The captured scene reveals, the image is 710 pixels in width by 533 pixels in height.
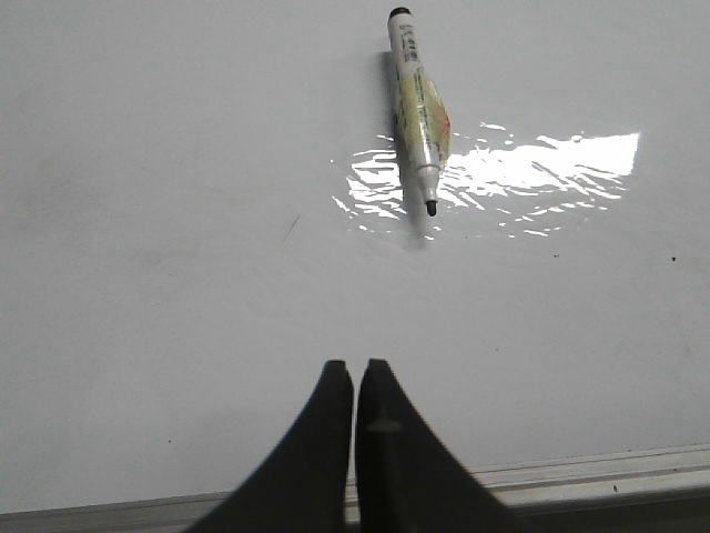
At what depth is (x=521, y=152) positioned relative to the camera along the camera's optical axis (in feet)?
1.02

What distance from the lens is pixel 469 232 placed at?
0.29m

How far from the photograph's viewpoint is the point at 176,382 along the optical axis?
0.25 meters

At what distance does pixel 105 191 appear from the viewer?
287mm

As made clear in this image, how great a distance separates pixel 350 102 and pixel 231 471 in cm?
20.3

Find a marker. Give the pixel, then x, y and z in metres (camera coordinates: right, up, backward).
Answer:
(416, 111), at (0.032, 0.070, -0.290)

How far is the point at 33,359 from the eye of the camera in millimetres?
255

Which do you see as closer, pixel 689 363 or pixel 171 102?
pixel 689 363

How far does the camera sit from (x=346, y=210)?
0.29 meters

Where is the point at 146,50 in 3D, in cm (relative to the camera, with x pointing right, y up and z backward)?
(-12.2, 11.3, -32.2)

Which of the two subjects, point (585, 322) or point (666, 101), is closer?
point (585, 322)

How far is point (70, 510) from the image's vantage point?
23.3cm

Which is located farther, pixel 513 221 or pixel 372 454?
pixel 513 221

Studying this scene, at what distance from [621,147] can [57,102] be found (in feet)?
1.04

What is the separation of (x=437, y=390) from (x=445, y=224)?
0.282 feet

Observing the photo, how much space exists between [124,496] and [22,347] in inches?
3.33

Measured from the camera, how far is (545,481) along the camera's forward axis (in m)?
0.25

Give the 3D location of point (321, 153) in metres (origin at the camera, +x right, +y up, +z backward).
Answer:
(-0.019, 0.050, -0.303)
